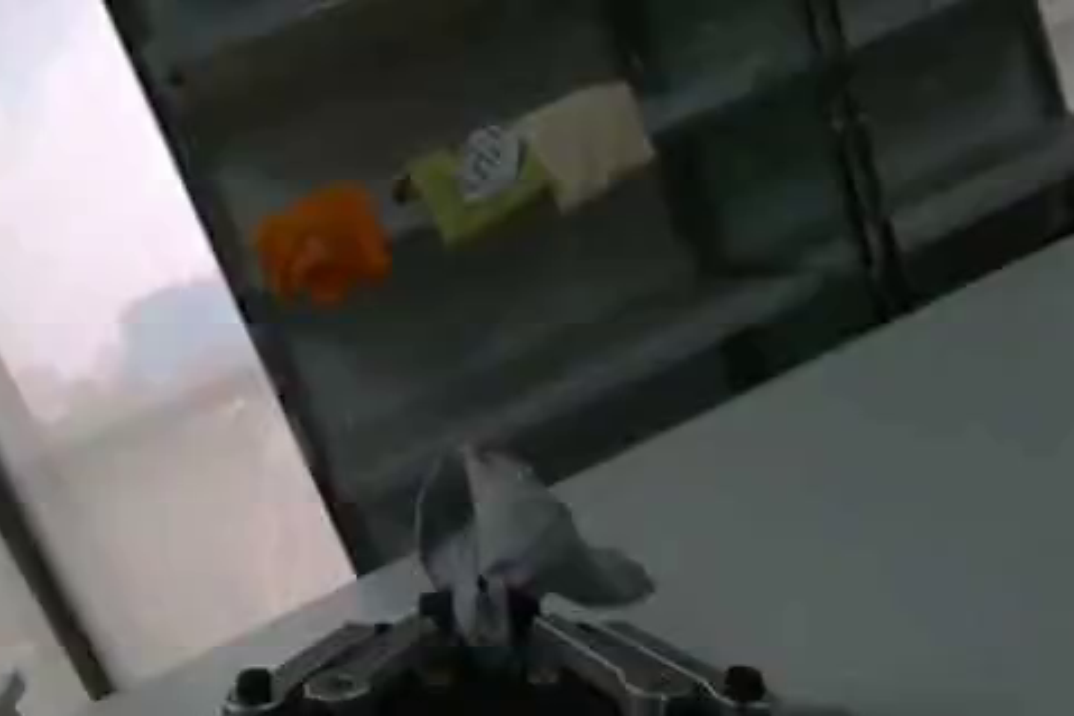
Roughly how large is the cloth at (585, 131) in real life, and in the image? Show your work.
True span ≈ 15.6 cm
Opposite edges: (567, 95), (613, 185)
Span in the image = √((613 − 567)² + (185 − 95)²) = 101 px
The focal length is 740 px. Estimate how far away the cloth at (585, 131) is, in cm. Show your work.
Distance = focal length × true span ÷ span in the image = 740 × 15.6 ÷ 101 = 114.3 cm
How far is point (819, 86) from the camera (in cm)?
111.8
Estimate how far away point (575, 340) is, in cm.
146.0
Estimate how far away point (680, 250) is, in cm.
160.5
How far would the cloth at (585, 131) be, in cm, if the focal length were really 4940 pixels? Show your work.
Distance = focal length × true span ÷ span in the image = 4940 × 15.6 ÷ 101 = 763.0 cm
